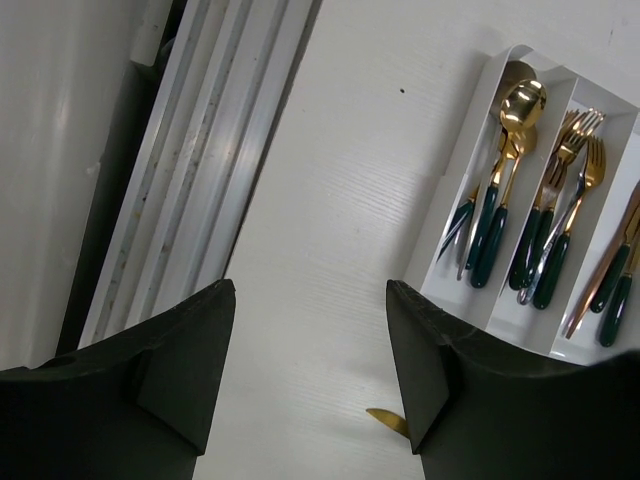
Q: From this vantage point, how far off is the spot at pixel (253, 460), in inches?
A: The spot at pixel (253, 460) sits about 14.7 inches away.
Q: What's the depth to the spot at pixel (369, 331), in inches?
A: About 15.1 inches.
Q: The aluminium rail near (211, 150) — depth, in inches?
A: Roughly 13.8 inches from the viewpoint.
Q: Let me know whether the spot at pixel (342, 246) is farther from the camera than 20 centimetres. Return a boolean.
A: true
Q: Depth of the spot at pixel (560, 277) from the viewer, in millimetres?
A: It's 405 millimetres away.
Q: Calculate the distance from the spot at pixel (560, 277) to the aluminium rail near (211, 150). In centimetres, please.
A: It comes to 37.2 centimetres.
